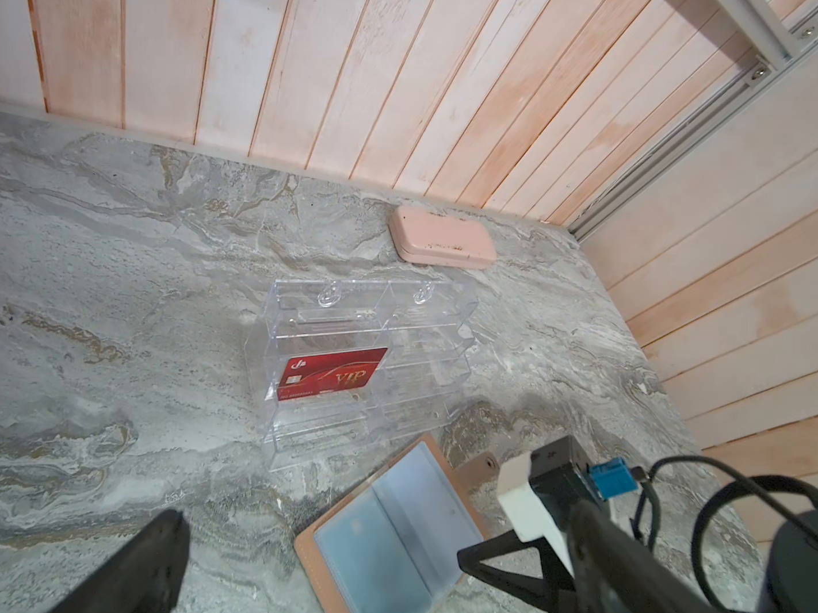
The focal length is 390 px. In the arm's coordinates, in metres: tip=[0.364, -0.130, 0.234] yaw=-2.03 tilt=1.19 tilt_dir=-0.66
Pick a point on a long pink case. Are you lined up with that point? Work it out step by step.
Long pink case: pixel (438, 240)
Where the gripper would land if lowered straight down: (226, 592)
Gap right in the picture ~ 0.178 m
Gap up in the picture ~ 0.353 m
Picture right, in the arm's axes = (cos(yaw), sin(yaw)) = (cos(-2.03), sin(-2.03)) = (-0.443, -0.896)
Picture up, in the arm's axes = (-sin(yaw), cos(yaw)) = (0.896, -0.443)
Move = gap right * picture right + gap up * picture up = 0.178 * (-0.443, -0.896) + 0.353 * (0.896, -0.443) = (0.237, -0.316) m
Goal = tip + move = (0.364, -0.130) + (0.237, -0.316) = (0.601, -0.446) m
Distance to move = sqrt(0.237**2 + (-0.316)**2) = 0.395 m
Lined up (within 0.02 m)? 0.395 >= 0.02, so no
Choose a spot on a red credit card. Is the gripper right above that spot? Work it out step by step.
Red credit card: pixel (331, 372)
Where the gripper would land if lowered straight down: (226, 592)
Gap right in the picture ~ 0.040 m
Gap up in the picture ~ 0.130 m
Picture right, in the arm's axes = (cos(yaw), sin(yaw)) = (cos(-2.03), sin(-2.03)) = (-0.443, -0.896)
Picture up, in the arm's axes = (-sin(yaw), cos(yaw)) = (0.896, -0.443)
Move = gap right * picture right + gap up * picture up = 0.040 * (-0.443, -0.896) + 0.130 * (0.896, -0.443) = (0.099, -0.093) m
Goal = tip + move = (0.364, -0.130) + (0.099, -0.093) = (0.463, -0.223) m
Distance to move = sqrt(0.099**2 + (-0.093)**2) = 0.136 m
Lined up (within 0.02 m)? 0.136 >= 0.02, so no
